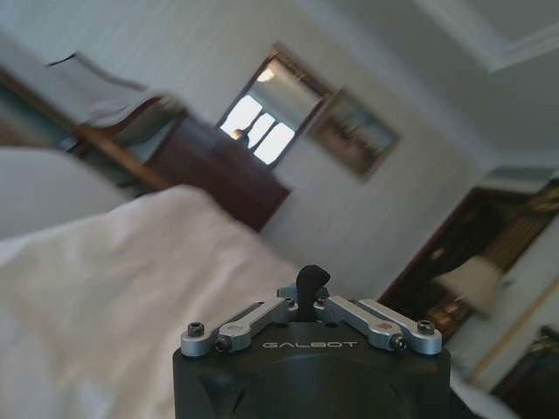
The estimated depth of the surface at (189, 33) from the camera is 3.16m.
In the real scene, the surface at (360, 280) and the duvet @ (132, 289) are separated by 3.34m, point to point.
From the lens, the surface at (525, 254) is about 2.47m away.
